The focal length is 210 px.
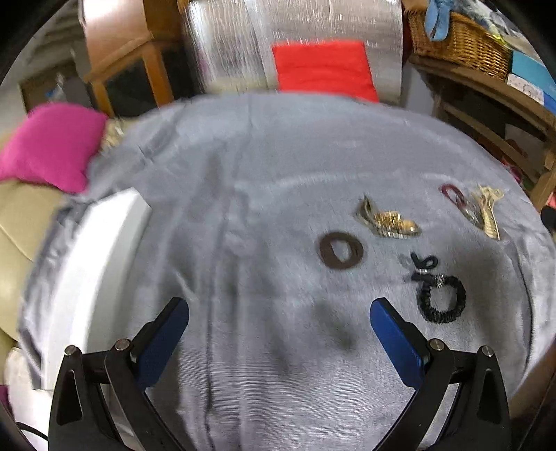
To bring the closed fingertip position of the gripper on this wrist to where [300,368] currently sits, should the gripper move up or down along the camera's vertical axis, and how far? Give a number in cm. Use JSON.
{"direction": "down", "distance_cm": 6.5}

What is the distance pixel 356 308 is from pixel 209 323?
0.419 ft

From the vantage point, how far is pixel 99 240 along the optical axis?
0.695 feet

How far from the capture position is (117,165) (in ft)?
1.440

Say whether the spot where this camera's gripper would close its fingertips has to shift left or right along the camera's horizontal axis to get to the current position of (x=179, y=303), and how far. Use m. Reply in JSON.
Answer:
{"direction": "left", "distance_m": 0.051}

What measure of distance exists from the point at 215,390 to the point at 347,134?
469 mm

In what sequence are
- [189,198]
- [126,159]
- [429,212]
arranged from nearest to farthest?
[429,212] → [189,198] → [126,159]

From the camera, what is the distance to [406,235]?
20.2cm

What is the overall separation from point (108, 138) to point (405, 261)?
0.828 metres

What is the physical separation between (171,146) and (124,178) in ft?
0.519

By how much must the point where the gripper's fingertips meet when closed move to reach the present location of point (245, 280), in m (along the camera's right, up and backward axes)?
(-0.029, -0.005, -0.066)

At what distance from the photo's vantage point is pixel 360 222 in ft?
0.736

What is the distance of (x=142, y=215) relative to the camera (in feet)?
0.907

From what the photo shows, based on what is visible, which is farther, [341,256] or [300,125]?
[300,125]

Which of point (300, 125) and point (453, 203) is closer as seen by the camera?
point (453, 203)

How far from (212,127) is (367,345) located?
58.5cm

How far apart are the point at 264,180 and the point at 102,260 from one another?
25.1cm

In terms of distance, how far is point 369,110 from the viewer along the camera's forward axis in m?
0.510

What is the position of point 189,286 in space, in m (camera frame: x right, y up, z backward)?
(-0.086, -0.047, -0.193)

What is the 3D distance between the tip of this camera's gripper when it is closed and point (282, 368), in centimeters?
6.7

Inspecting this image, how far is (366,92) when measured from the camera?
627mm

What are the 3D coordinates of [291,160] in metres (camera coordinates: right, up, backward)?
(0.024, 0.129, -0.339)

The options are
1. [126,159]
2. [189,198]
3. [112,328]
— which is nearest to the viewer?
[112,328]

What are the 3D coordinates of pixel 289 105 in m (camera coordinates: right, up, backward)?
(0.036, 0.399, -0.553)

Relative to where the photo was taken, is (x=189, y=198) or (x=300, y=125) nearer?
(x=189, y=198)

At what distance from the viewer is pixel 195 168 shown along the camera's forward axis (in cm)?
36.5

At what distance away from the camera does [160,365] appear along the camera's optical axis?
68 mm
